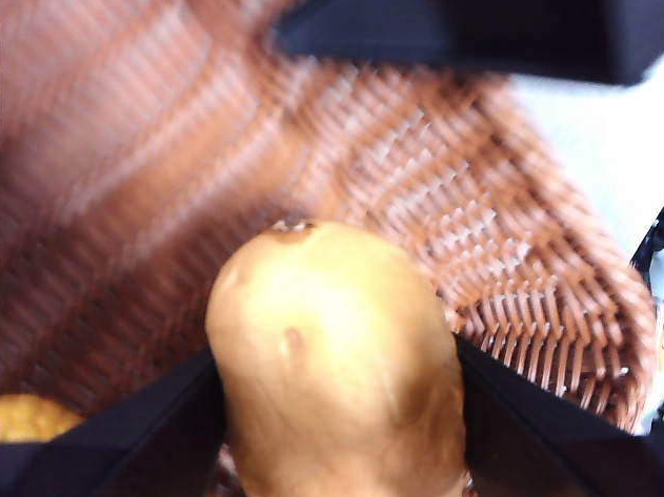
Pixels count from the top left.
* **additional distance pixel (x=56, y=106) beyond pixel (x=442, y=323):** 2 inches.
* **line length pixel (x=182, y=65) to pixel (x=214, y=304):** 4 inches.
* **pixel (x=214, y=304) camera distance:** 4 inches.
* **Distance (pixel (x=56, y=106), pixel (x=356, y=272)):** 5 inches.
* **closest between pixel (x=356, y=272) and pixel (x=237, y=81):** Pixel (x=356, y=272).
